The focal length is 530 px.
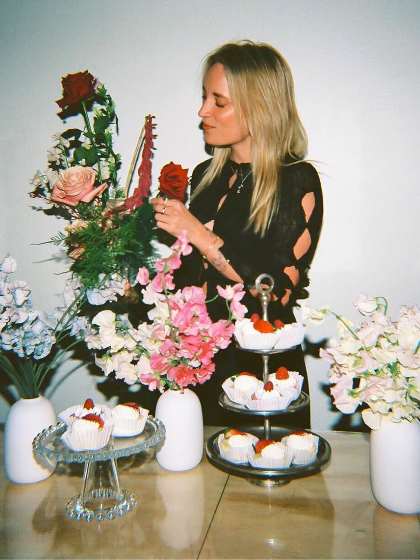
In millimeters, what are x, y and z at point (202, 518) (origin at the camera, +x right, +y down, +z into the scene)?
(-14, 464, 1033)

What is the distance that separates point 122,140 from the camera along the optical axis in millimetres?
2164

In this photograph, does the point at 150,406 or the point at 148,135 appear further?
the point at 150,406

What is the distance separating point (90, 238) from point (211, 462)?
0.64 m

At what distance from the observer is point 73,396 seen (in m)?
2.27

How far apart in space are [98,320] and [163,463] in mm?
365

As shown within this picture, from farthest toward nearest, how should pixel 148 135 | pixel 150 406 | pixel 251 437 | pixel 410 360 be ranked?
pixel 150 406, pixel 148 135, pixel 251 437, pixel 410 360

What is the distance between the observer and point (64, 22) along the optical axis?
85.3 inches

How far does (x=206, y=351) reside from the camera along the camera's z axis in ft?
3.68

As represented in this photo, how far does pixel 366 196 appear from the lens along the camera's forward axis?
6.57ft

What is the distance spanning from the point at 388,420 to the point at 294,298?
0.87 meters

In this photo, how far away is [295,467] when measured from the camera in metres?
1.11

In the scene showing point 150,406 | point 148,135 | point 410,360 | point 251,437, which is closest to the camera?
point 410,360

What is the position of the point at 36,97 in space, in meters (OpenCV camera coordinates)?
(-0.73, -0.77, 2.23)

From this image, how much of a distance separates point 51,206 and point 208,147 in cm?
72

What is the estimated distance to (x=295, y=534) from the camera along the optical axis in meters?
0.98

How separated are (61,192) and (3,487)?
0.82 meters

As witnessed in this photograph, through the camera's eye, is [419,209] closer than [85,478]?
No

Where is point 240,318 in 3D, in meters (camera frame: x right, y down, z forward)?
(0.07, 0.08, 1.16)

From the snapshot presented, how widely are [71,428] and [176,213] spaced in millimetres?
731

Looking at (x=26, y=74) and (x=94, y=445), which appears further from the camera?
(x=26, y=74)

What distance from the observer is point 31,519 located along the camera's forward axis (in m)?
1.04

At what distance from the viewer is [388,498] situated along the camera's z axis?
1.04 m
